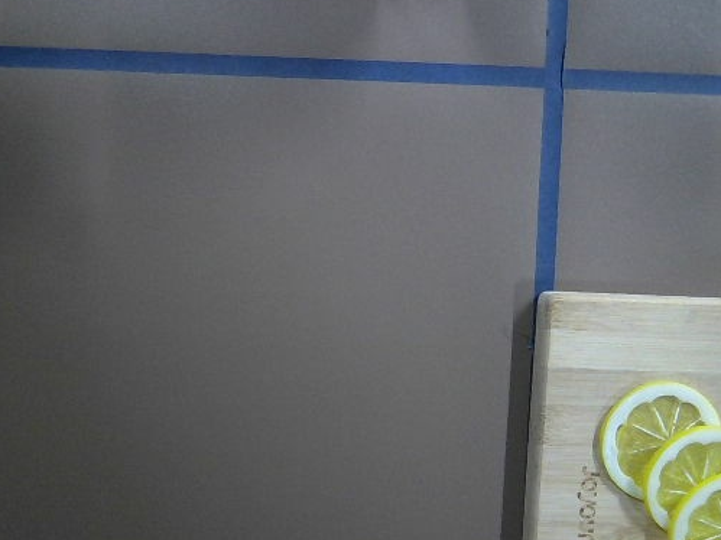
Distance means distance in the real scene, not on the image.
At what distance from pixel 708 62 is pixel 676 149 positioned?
0.046 meters

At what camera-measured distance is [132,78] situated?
1.076 feet

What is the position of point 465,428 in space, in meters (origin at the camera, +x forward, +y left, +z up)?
(0.340, -0.053, -0.080)

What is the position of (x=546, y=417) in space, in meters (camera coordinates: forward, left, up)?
(0.327, -0.091, -0.072)

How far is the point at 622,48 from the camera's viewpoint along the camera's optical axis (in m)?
0.337

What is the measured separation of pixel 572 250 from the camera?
1.112 ft

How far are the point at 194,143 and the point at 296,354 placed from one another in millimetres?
116

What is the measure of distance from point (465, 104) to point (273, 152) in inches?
3.85

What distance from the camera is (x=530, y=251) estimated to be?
338mm

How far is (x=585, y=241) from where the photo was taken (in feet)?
1.112

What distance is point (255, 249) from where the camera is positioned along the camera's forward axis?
33.3cm

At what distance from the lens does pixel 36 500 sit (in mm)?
333

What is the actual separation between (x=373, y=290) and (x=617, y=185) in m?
0.133

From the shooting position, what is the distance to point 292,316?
0.335 metres

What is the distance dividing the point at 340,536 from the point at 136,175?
207mm

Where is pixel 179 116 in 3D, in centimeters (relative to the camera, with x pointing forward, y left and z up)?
(33.0, 8.8, 7.5)

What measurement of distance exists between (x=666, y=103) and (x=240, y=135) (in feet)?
0.698

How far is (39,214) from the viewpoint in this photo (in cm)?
32.9
